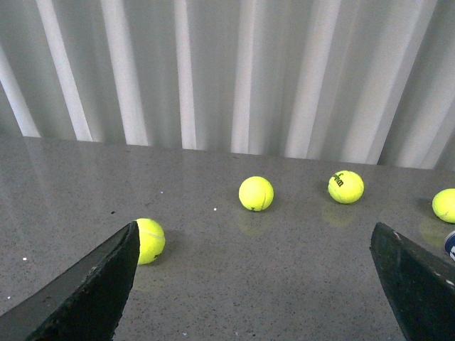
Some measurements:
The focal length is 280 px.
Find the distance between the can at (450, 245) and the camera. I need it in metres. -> 0.477 m
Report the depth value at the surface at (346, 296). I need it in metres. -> 0.400 m
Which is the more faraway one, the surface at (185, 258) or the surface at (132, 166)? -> the surface at (132, 166)
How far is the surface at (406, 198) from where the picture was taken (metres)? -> 0.623 m
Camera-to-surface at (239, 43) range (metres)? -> 0.618 m
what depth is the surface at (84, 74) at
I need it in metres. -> 0.711 m
